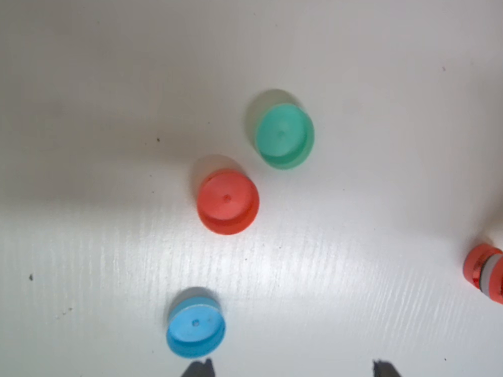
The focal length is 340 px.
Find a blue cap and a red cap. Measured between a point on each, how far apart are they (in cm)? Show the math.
Blue cap: at (198, 327), depth ≈ 15.8 cm
Red cap: at (228, 198), depth ≈ 14.6 cm
Gap across the image ≈ 5.9 cm
Depth gap = 15.8 - 14.6 = 1.2 cm
Straight-line distance = √(gap across the image² + depth gap²) = √(5.9² + 1.2²) = 6.0 cm
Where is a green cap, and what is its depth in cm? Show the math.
Position in the image: (285, 129)
Edges: (263, 158), (306, 114)
Span in the image = √((306 - 263)² + (158 - 114)²) = 62 px
Actual span ≈ 2.7 cm
Distance from the camera = focal length × actual span / span in the image = 340 × 2.7 / 62 = 14.8 cm
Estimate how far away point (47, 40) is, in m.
0.115
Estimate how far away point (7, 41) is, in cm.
11.1
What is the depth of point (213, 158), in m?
0.143
